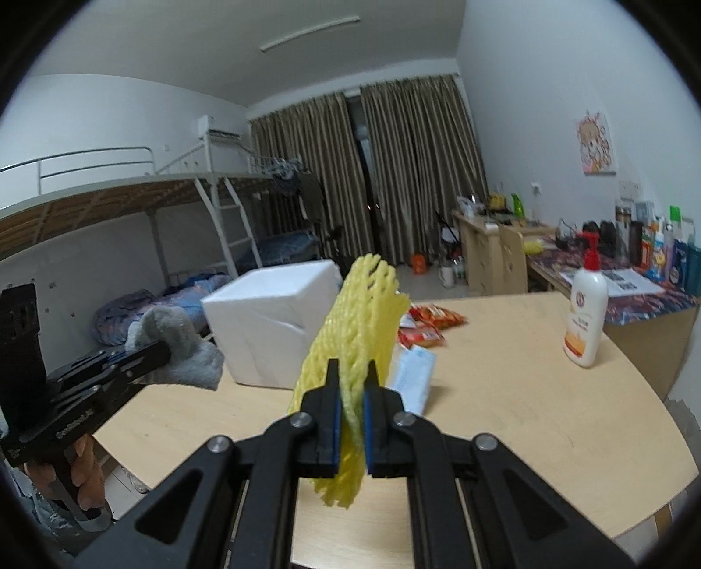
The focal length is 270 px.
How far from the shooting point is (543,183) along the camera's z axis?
142.1 centimetres

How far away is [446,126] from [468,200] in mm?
1224

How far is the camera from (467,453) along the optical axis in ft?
0.208

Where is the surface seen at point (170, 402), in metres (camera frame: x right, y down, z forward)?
(-0.334, 0.193, 0.389)

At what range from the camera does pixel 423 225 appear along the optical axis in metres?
3.430

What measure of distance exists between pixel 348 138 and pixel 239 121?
180.0 centimetres

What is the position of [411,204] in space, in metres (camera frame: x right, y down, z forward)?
(0.814, -1.243, 3.355)

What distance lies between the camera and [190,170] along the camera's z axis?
8.248ft

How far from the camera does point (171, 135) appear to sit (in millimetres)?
2157

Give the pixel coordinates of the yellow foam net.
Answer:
(359, 324)

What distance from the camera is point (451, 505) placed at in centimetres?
4.2

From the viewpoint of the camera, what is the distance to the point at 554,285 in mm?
625

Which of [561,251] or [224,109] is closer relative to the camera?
[561,251]

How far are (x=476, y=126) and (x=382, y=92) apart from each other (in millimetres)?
1355

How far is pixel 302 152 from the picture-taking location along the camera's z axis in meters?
3.458

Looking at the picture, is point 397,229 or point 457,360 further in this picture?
point 397,229

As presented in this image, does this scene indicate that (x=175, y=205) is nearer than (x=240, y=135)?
Yes

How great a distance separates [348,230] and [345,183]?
27.12 inches
